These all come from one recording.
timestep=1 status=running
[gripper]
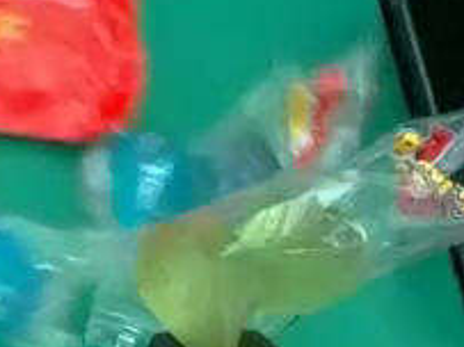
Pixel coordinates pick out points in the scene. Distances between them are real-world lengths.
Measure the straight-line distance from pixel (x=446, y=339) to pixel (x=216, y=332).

Approx. 8.1 cm

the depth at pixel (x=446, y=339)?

Approx. 16.8 cm

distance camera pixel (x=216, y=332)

Approx. 10.5 cm

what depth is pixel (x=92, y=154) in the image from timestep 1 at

Approx. 15.7 cm

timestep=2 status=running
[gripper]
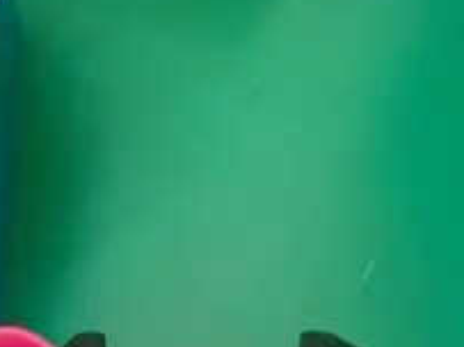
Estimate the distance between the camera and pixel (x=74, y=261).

Approx. 27.0 cm

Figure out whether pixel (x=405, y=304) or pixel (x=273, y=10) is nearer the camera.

Pixel (x=405, y=304)

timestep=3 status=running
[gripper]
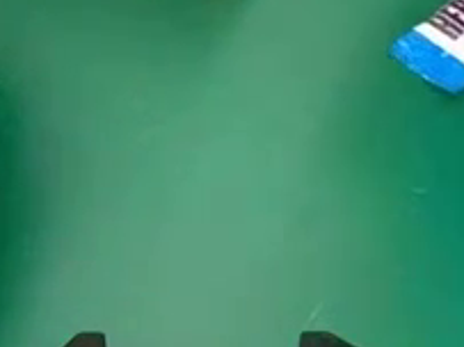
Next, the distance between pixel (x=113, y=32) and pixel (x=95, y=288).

Approx. 11.8 cm

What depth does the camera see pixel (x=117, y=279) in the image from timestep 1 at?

Approx. 14.0 cm

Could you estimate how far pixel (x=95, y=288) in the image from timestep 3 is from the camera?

Approx. 27.0 cm

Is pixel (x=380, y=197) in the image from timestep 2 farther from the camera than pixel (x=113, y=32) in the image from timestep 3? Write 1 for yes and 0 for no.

0

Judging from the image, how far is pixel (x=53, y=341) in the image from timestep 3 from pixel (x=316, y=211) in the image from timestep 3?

Approx. 11.0 cm

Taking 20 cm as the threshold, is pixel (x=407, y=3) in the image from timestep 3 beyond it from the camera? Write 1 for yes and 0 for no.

1

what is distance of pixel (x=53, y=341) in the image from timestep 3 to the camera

Approx. 26.0 cm

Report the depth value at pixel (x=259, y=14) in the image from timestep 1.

Approx. 19.1 cm

